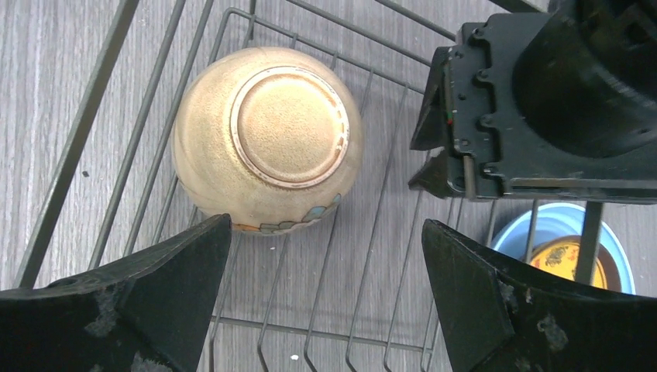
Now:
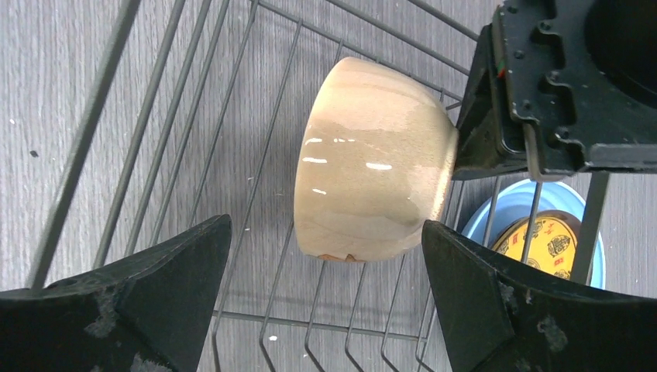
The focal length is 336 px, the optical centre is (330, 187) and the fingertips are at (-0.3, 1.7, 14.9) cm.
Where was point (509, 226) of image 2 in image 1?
[530, 251]
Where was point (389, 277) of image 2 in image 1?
[391, 288]
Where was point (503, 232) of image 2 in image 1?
[525, 257]
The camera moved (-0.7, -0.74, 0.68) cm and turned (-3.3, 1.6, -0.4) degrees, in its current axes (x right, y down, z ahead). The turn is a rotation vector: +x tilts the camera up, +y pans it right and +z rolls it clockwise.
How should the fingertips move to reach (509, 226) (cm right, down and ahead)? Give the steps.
Match in image 1: (530, 251)
Lens distortion: small
Corrected for the turn = (530, 251) rotated by (3.3, -1.6, 0.4) degrees = (515, 232)
Disparity in x = 515 - 509 = 6 px, too small to triangulate
Estimated depth ≈ 27.8 cm
Right of the camera = (x - centre x) · depth / focal length = (509 - 330) · 27.8 / 336 = 14.8 cm
Down from the camera = (y - centre y) · depth / focal length = (226 - 187) · 27.8 / 336 = 3.2 cm
Offset = (right, down, depth) - fingertips = (14.8, 3.2, 27.8) - (-0.3, 1.7, 14.9) = (15.1, 1.5, 12.9) cm
Would the fingertips close on that exact spot? no
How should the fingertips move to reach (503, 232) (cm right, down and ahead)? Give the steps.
Match in image 1: (525, 257)
Lens distortion: small
Corrected for the turn = (525, 257) rotated by (3.3, -1.6, 0.4) degrees = (510, 237)
Disparity in x = 510 - 503 = 7 px, too small to triangulate
Estimated depth ≈ 27.7 cm
Right of the camera ≈ 14.4 cm
Down from the camera ≈ 3.8 cm
Offset = (right, down, depth) - fingertips = (14.4, 3.8, 27.7) - (-0.3, 1.7, 14.9) = (14.7, 2.1, 12.8) cm
Would the fingertips close on that exact spot? no
